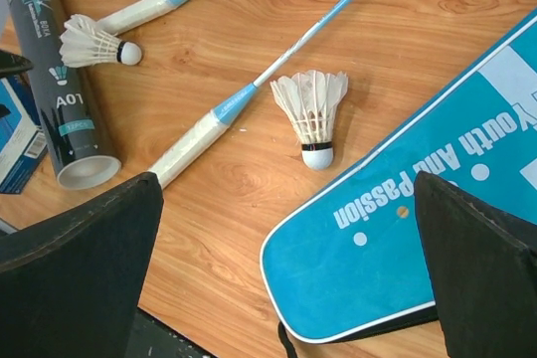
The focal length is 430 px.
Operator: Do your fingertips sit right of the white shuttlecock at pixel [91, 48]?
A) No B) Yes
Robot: B
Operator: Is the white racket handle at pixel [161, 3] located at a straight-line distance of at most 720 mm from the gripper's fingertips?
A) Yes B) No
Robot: A
